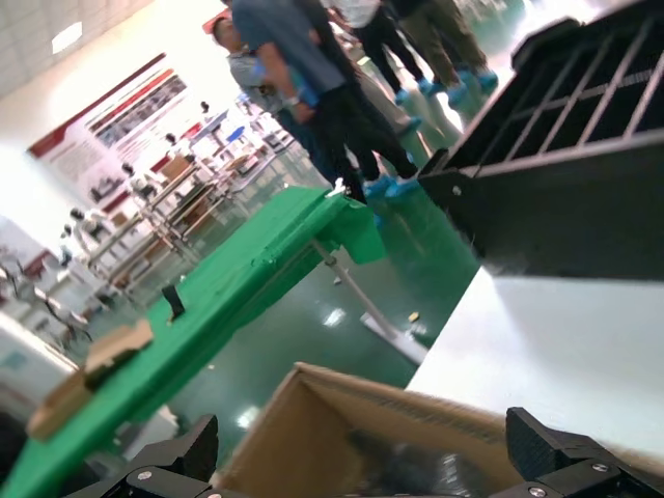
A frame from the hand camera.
I wonder if the surface at [194, 277] is further away from the camera than the surface at [434, 261].

No

Can you measure the surface at [194, 277] to the surface at [285, 215]? Give it in cm. A rough figure will do. Don't use digits.

Forty-four centimetres

Tell me the distance between the camera and the surface at [230, 314]. Give it in cm. A rough figure will do. Don't use digits.

One hundred eight centimetres

